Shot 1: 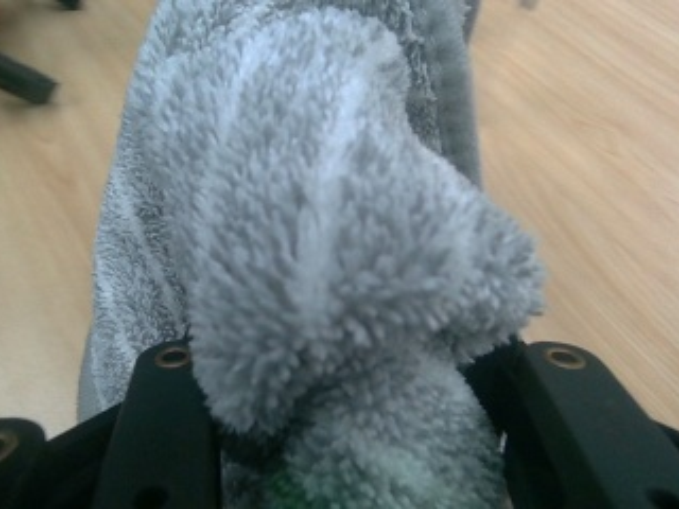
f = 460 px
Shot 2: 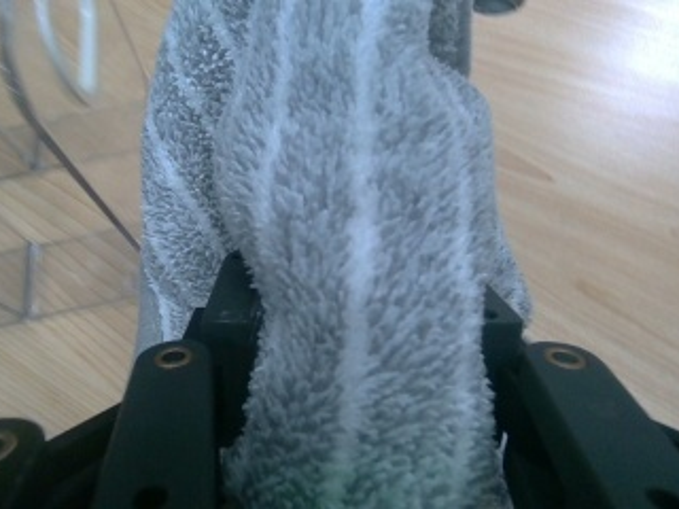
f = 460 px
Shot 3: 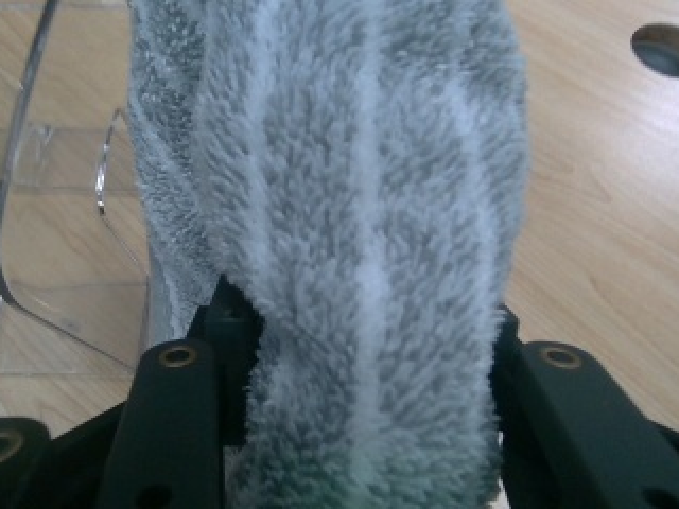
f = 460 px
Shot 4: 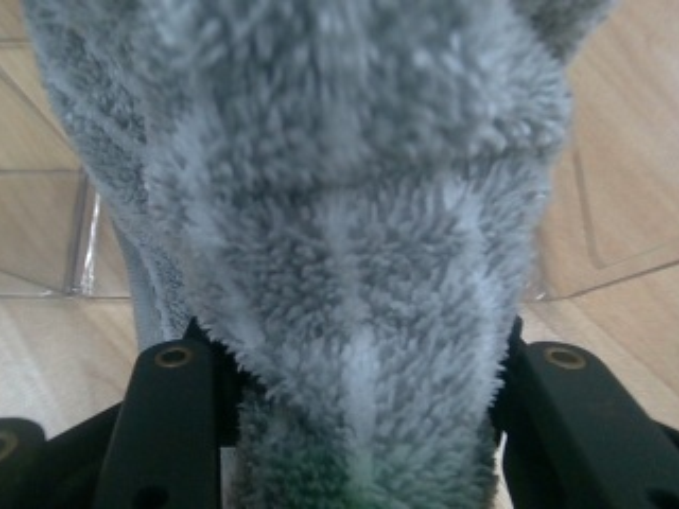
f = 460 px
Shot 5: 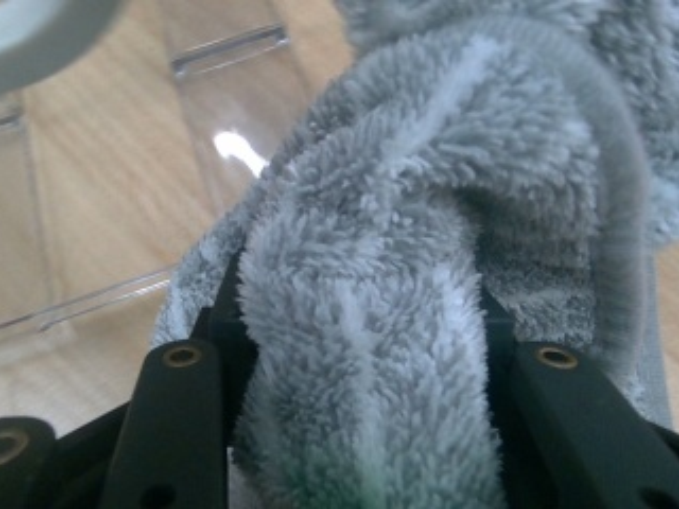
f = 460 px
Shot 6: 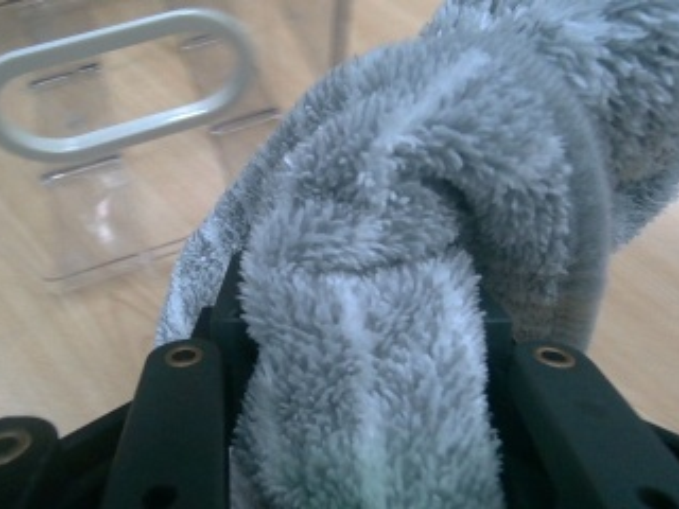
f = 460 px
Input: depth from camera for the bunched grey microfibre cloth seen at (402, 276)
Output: About 7.5 cm
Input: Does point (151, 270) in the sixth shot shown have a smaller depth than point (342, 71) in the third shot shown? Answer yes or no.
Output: No
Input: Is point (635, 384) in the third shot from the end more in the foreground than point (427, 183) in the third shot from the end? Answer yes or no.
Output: No
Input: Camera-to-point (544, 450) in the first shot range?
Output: About 6.1 cm
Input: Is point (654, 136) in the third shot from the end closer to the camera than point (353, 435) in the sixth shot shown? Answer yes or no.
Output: No
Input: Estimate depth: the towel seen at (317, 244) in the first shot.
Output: About 6.6 cm
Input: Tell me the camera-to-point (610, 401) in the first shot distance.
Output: About 6.5 cm
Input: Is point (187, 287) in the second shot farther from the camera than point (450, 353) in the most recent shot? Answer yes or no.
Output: Yes
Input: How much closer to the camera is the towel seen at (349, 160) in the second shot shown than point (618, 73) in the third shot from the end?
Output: 10.8 cm
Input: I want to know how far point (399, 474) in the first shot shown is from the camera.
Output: About 6.5 cm
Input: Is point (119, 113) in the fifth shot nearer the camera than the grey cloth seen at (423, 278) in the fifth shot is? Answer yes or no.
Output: No
